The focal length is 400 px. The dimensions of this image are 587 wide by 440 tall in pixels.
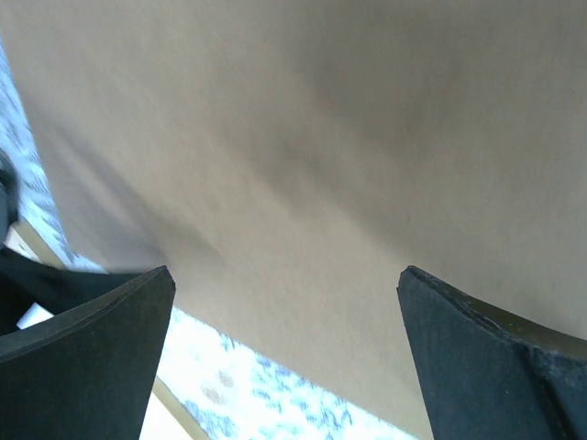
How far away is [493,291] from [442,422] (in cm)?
8.3

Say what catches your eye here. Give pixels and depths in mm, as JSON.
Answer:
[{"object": "board", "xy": [399, 137], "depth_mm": 161}]

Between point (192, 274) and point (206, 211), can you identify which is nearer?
point (206, 211)

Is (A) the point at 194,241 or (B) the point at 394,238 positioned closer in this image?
(B) the point at 394,238

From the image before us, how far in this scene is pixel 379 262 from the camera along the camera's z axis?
7.73 inches

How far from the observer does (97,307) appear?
99mm

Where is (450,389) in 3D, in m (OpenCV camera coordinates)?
(0.041, 0.044, 0.102)

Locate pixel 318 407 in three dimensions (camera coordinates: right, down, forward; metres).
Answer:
(0.018, 0.138, 0.288)

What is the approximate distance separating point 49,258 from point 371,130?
0.375 m

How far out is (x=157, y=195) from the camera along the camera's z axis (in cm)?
26.3

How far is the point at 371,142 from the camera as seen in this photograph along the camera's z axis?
0.552ft

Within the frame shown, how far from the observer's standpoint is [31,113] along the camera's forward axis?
0.296 metres

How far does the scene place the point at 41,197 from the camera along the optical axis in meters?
0.355

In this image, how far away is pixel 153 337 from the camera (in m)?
0.125

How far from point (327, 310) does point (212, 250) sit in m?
0.085

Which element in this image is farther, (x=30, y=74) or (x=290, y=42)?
(x=30, y=74)

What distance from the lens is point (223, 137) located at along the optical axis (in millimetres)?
209

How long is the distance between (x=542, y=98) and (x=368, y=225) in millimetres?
86
